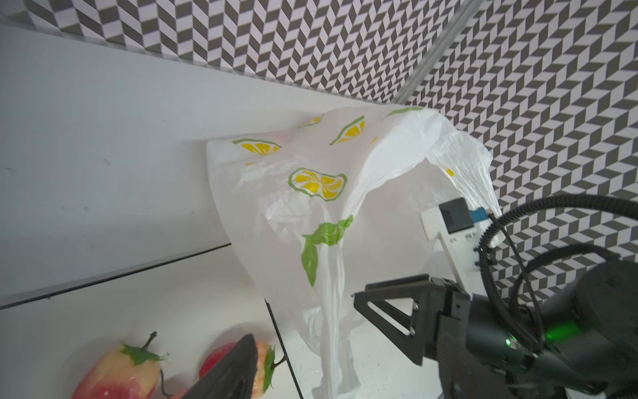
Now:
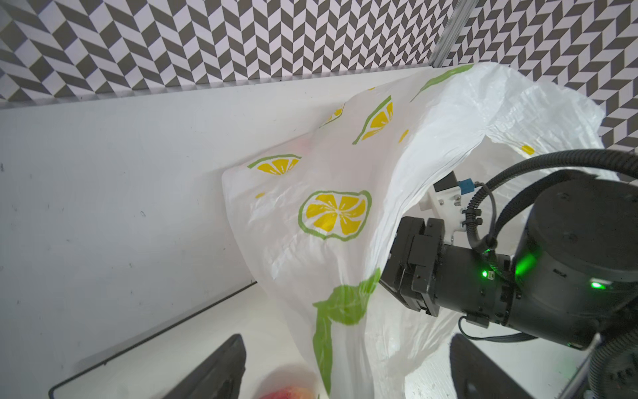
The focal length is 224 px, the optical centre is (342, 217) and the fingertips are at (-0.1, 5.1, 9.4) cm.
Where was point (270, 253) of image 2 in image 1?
[265, 201]
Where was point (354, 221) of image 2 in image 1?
[332, 192]
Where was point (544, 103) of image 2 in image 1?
[461, 144]
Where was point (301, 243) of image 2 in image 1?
[292, 196]
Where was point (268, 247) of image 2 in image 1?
[262, 198]
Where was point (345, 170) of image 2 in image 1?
[324, 159]
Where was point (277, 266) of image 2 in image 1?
[271, 210]
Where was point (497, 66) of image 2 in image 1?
[437, 113]
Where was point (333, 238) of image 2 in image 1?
[318, 197]
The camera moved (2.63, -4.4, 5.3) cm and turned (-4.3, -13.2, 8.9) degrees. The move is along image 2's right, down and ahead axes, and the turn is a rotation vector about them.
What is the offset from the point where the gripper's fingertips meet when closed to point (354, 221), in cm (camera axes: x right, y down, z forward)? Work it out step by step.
Same point in image 1: (332, 192)
Lens distortion: small
Corrected for the turn = (332, 192) rotated by (4.3, 13.2, -8.9) degrees = (379, 172)
Parallax in y = 172 - 221 = -49 px
Pixels from centre = 172 - 217 = -45 px
Depth = (focal length * move down - pixels from centre * move ahead) / parallax = (224 * (-4.4) - (-45) * 5.3) / (-49) = (-985.6 - (-238.5)) / (-49) = -747.1 / (-49) = 15.2 cm
Right of the camera = (x - centre x) * depth / focal length = (354 - 342) * 15.2 / 224 = 0.8 cm
Down from the camera = (y - centre y) * depth / focal length = (221 - 217) * 15.2 / 224 = 0.3 cm
From the fingertips = (right, down, depth) - fingertips = (0.8, 0.3, 15.2) - (-0.1, 5.1, 9.4) = (0.9, -4.8, 5.8) cm
If I closed now, would that point be between the fingertips? no
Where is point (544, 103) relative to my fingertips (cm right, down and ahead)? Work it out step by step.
Same point in image 1: (461, 144)
Lens distortion: small, but non-square pixels can throw off triangulation
Depth: about 19.3 cm
Right of the camera: about 17.3 cm
Down from the camera: about -9.3 cm
From the fingertips = (right, down, depth) - fingertips = (17.3, -9.3, 19.3) - (-0.1, 5.1, 9.4) = (17.4, -14.4, 9.9) cm
If I closed now, would that point be between the fingertips? no
